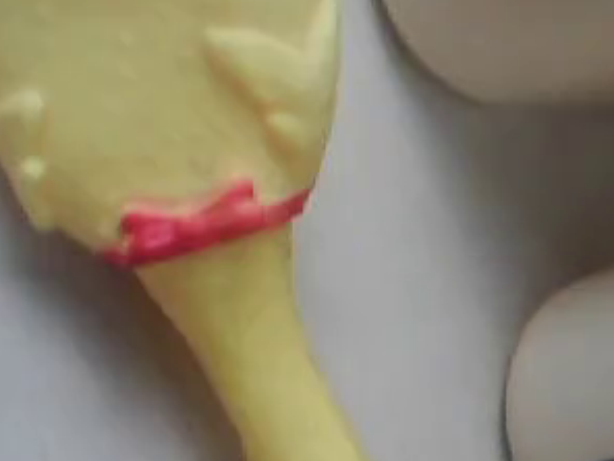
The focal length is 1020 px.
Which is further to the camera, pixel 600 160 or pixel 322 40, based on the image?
pixel 600 160

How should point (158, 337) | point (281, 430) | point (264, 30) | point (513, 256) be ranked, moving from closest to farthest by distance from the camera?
point (264, 30) → point (281, 430) → point (158, 337) → point (513, 256)

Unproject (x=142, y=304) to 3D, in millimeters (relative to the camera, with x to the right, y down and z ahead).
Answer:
(-42, 19, 255)

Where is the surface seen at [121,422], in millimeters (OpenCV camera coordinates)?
(-45, 47, 245)

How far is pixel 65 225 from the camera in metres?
0.219

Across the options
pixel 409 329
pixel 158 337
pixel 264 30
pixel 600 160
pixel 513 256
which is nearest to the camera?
pixel 264 30

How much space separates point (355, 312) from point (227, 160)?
0.096 meters

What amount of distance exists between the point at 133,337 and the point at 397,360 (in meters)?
0.085

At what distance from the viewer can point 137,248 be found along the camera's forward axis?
0.210m

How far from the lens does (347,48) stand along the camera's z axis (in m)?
0.312

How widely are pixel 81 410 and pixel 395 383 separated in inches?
3.83

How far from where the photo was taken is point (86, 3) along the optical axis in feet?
0.665

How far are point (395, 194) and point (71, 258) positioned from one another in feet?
0.353

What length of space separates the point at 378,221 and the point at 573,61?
6.9 cm

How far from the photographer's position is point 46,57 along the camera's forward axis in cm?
20.4

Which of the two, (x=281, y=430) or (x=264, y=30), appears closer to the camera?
(x=264, y=30)

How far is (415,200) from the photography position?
12.45 inches

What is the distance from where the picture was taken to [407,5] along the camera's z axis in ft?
1.002

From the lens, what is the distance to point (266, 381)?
0.227 m

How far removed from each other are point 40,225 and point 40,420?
0.048 metres

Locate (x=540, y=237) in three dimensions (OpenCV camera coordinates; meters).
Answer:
(0.076, 0.003, 0.343)

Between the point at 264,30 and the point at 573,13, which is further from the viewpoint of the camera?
the point at 573,13

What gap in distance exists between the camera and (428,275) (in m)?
0.313
